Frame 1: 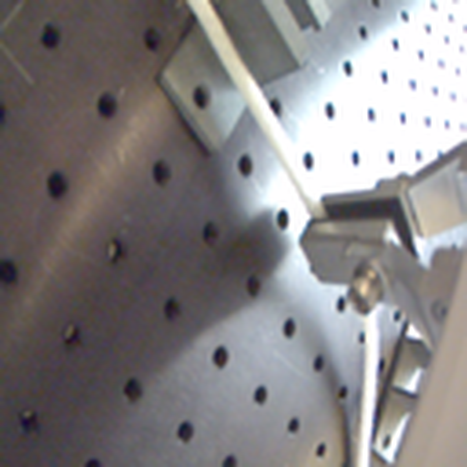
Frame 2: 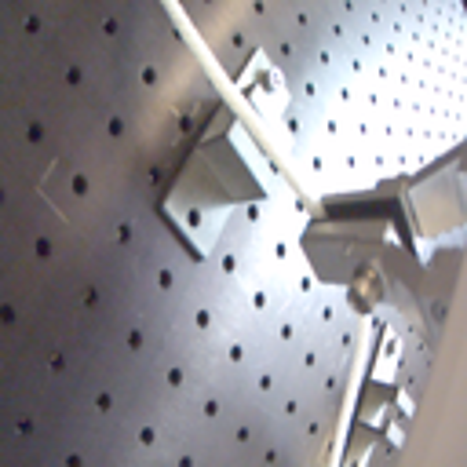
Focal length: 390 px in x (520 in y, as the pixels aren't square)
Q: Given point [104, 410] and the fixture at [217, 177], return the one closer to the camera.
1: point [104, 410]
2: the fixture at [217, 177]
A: 1
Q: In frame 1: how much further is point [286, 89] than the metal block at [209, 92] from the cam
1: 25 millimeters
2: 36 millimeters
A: 1
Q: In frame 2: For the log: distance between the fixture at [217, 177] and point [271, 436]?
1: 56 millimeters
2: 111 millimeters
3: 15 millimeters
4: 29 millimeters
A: 2
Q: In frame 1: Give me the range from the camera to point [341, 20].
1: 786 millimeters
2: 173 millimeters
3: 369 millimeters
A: 2
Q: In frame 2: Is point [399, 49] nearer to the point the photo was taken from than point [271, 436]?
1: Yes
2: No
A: 2
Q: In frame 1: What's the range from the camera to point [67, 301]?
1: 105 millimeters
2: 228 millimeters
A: 1
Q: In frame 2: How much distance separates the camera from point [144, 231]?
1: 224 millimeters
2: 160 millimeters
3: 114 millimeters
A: 2
